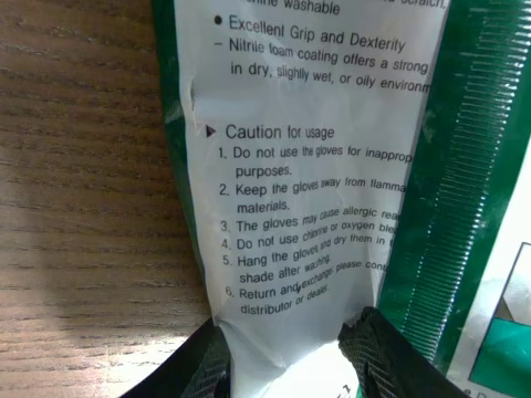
gripper lateral delta to the package at (513, 300) (millimeters; use signs: + is left): -60
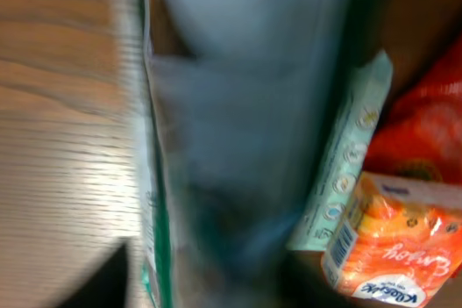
gripper lateral delta to the red pack (millimeters; count left as positive): -123
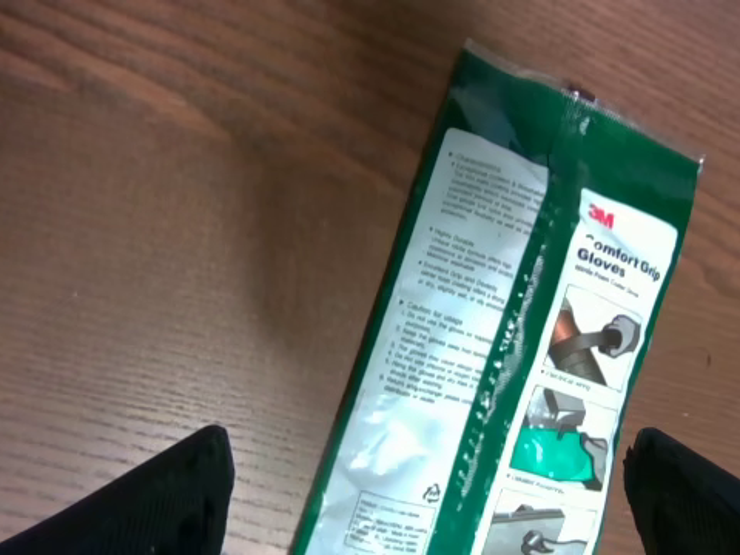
gripper lateral delta to the package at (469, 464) (millimeters; positive means left): -19
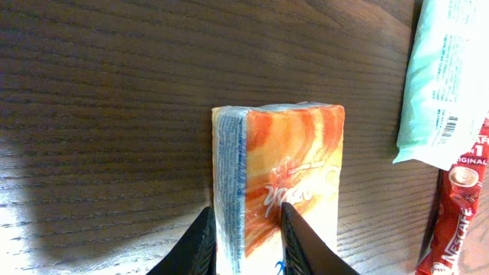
gripper lateral delta to the orange pack at (277, 142) (millimeters; use signs: + is left): -12
